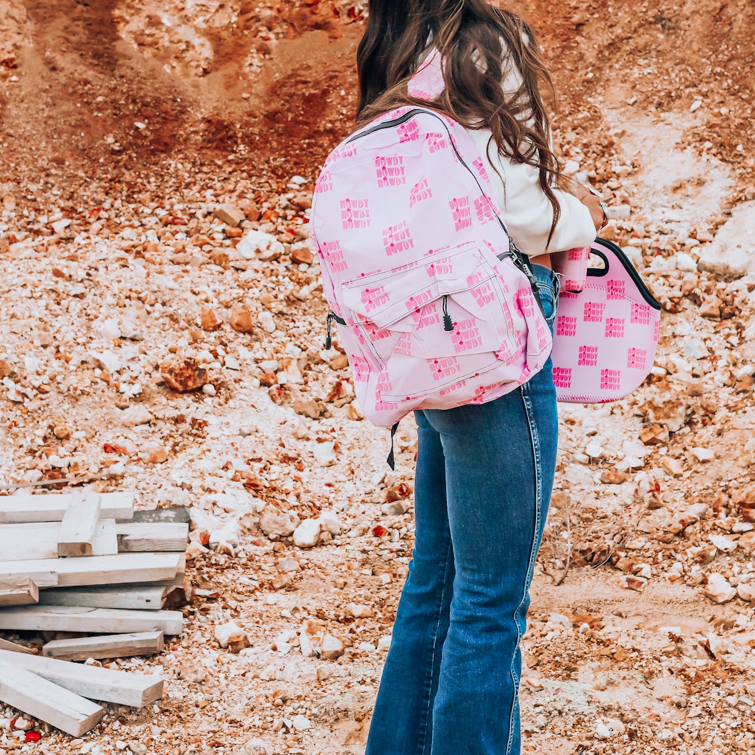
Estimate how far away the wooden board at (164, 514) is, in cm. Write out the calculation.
Opposite edges: (133, 513), (189, 514)
Real size ≈ 22.3 cm
Size in the image = sqrt((189 - 133)^2 + (514 - 513)^2) = 56 px
Focal length ≈ 910 px
Distance from the camera = focal length * real size / size in the image = 910 * 22.3 / 56 = 362.4 cm
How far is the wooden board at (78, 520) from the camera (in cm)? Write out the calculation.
Opposite edges: (85, 493), (73, 557)
Real size ≈ 23.1 cm
Size in the image = sqrt((85 - 73)^2 + (557 - 493)^2) = 65 px
Distance from the camera = focal length * real size / size in the image = 910 * 23.1 / 65 = 323.4 cm
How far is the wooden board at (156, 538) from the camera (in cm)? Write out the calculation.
Opposite edges: (117, 538), (188, 535)
Real size ≈ 26.4 cm
Size in the image = sqrt((188 - 117)^2 + (538 - 535)^2) = 71 px
Distance from the camera = focal length * real size / size in the image = 910 * 26.4 / 71 = 338.4 cm
